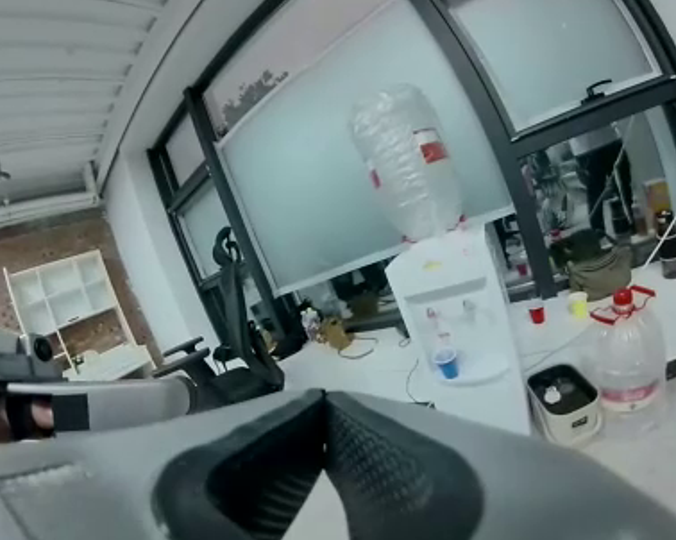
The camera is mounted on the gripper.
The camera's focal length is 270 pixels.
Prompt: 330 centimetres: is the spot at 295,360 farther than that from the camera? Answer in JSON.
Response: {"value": false}

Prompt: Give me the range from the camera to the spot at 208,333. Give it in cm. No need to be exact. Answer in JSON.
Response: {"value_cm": 239}

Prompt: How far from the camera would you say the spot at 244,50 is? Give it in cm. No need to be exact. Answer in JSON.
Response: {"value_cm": 154}

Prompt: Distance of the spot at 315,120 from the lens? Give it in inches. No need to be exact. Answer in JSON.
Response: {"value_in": 57}

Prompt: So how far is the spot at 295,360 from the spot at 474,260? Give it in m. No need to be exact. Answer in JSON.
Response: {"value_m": 1.33}

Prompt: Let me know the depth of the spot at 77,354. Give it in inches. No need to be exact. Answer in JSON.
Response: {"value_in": 83}

